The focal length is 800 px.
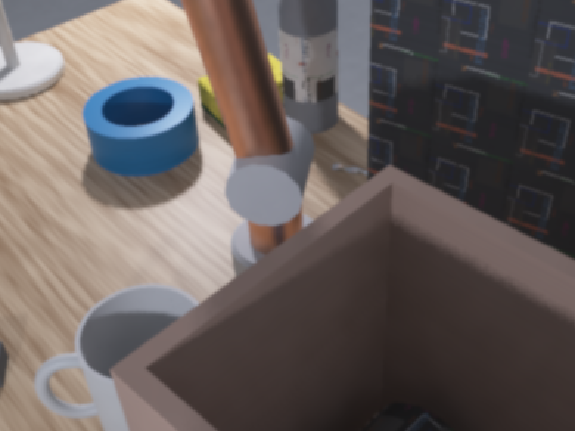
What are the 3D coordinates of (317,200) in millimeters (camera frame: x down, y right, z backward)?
(-15, 30, -786)

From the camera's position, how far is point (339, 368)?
20.11 inches

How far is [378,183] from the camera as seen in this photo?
0.452 m

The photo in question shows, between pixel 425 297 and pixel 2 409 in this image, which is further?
pixel 2 409

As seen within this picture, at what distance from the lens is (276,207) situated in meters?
0.629

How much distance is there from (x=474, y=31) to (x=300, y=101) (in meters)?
0.327

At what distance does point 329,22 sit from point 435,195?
1.298ft

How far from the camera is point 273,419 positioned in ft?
1.561

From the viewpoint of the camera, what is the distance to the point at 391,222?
471mm

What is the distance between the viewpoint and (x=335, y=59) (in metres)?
0.828

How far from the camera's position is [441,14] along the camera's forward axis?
54.3cm

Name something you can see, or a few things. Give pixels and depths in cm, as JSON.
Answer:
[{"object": "bottle", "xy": [308, 25], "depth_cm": 78.6}, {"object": "box", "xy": [525, 77], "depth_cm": 53.5}]

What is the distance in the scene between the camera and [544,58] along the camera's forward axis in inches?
20.42

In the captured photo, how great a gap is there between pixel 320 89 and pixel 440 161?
24.8cm

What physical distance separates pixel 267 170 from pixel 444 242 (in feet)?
0.644

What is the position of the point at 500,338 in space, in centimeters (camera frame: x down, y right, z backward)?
(7.0, 12.2, -45.3)
